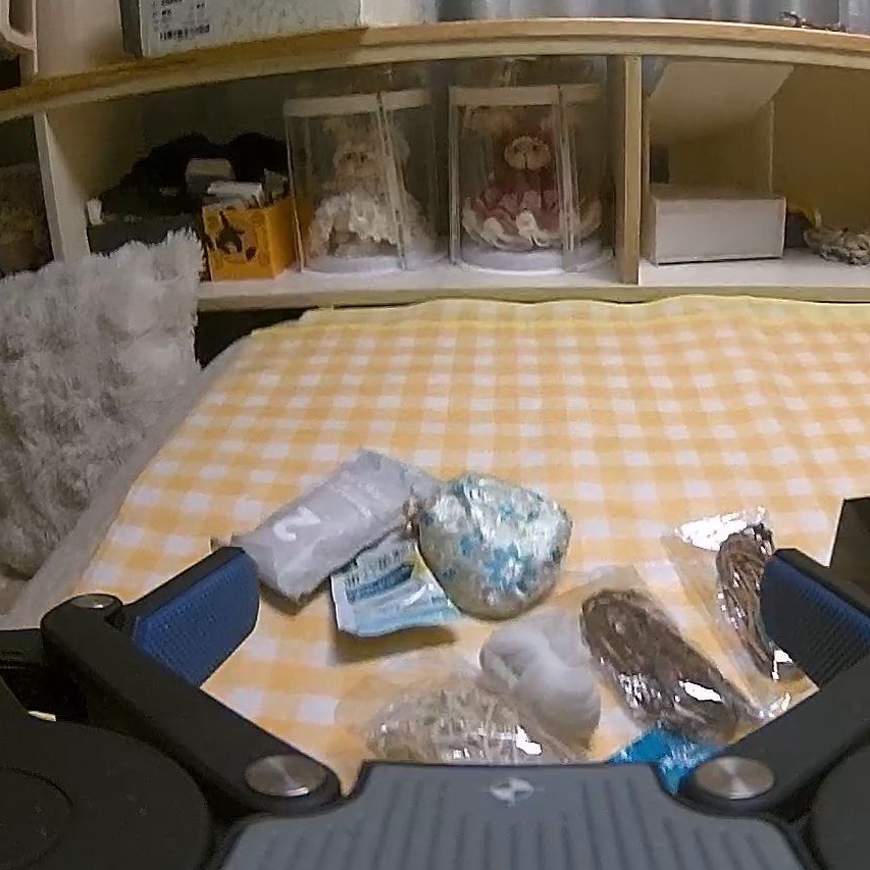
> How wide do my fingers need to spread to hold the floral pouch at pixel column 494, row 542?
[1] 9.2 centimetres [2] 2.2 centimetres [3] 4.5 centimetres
[1]
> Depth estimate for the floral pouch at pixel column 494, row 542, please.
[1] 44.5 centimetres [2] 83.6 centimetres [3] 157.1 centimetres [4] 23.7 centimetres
[1]
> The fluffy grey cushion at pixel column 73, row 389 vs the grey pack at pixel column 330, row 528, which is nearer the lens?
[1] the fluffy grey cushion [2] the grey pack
[2]
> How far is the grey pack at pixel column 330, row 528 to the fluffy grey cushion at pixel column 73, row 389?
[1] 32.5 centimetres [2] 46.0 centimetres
[2]
